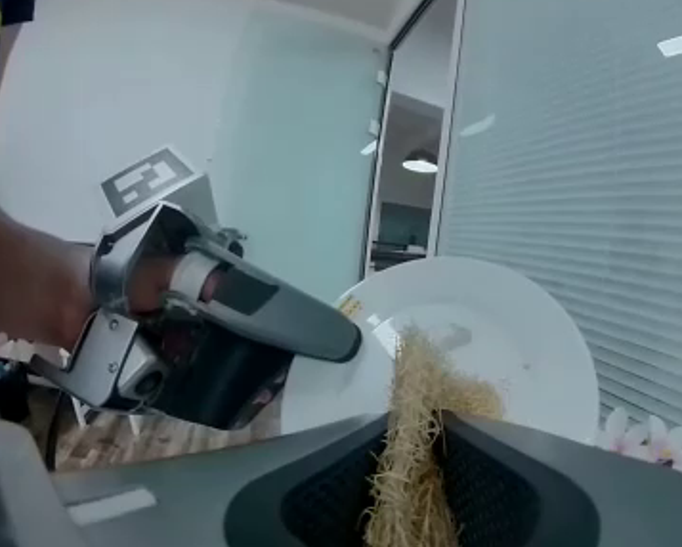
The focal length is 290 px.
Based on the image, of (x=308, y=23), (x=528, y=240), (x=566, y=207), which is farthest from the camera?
(x=308, y=23)

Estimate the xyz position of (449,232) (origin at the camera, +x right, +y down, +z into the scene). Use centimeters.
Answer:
(31.2, -12.2, 79.0)

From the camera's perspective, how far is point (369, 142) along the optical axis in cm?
166.1

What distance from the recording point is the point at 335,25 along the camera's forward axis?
4.881ft

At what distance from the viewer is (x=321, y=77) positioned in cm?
154.0

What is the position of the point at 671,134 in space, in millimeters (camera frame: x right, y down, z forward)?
(441, -203, 206)

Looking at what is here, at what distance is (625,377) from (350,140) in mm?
1698

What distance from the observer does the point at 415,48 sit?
1.478 metres

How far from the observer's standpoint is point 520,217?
0.521 metres

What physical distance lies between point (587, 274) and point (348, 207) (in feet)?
4.756

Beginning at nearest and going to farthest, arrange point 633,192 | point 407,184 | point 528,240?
point 633,192 < point 528,240 < point 407,184

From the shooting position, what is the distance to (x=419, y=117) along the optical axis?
2228 millimetres

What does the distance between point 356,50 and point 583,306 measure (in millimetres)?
1884

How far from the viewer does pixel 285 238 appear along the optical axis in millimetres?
1671

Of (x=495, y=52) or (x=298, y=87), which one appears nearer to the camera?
(x=495, y=52)

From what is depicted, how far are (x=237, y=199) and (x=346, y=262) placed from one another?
71.1cm

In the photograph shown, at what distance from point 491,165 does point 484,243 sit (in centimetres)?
19.9

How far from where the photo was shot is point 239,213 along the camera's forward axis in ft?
5.258

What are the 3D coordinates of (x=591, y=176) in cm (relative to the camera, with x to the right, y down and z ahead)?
(41.0, -16.9, 35.0)

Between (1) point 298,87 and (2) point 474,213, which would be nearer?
(2) point 474,213

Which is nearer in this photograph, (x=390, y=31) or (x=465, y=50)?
(x=465, y=50)

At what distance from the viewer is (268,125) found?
1542mm

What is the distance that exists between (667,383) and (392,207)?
2416 millimetres
